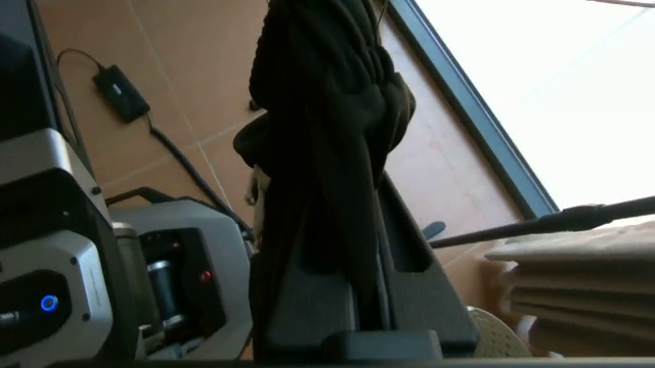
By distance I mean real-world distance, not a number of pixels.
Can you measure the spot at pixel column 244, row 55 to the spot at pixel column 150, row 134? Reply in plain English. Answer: ~45.5 centimeters
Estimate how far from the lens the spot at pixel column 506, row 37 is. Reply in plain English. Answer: Around 124.8 centimeters.
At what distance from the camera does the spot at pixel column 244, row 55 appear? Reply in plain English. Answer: Maybe 127.6 centimeters.
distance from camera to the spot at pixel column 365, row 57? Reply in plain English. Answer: Roughly 8.6 centimeters.
